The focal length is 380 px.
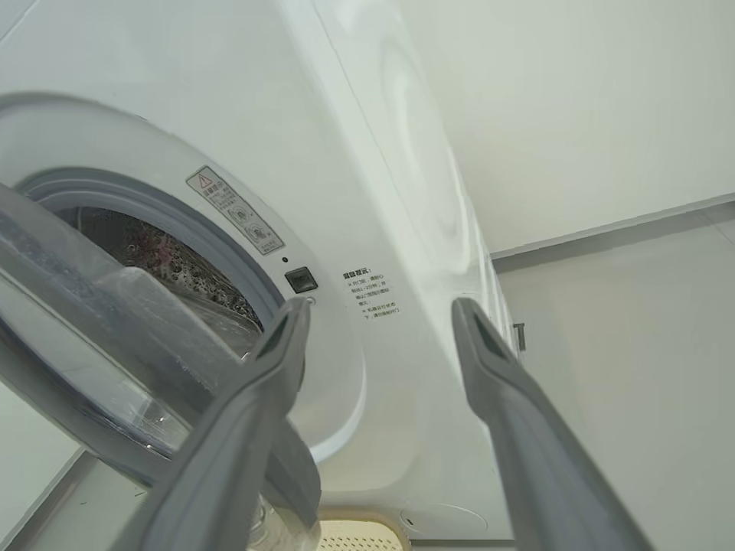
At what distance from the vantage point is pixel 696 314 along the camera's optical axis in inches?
24.37

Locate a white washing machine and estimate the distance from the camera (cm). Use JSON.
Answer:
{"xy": [374, 153], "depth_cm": 25.1}

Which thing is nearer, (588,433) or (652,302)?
(588,433)

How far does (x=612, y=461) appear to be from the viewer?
48.6 cm

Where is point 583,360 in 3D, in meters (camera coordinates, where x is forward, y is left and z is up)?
(0.645, -0.380, -0.148)

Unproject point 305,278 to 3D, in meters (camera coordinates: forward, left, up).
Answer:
(0.301, 0.049, -0.003)

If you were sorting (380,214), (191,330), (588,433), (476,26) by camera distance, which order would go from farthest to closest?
(476,26), (588,433), (380,214), (191,330)

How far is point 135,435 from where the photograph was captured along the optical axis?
0.433 metres

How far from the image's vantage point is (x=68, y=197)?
0.993 ft

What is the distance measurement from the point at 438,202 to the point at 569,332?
476 millimetres

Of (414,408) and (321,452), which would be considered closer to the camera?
(414,408)

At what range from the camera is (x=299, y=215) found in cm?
25.7

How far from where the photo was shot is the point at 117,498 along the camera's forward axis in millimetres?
858

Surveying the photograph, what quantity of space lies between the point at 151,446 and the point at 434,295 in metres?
0.387

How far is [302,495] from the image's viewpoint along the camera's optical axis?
0.219 metres

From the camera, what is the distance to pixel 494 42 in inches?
25.64

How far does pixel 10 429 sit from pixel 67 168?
1.026 m

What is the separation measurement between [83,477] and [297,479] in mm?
1203
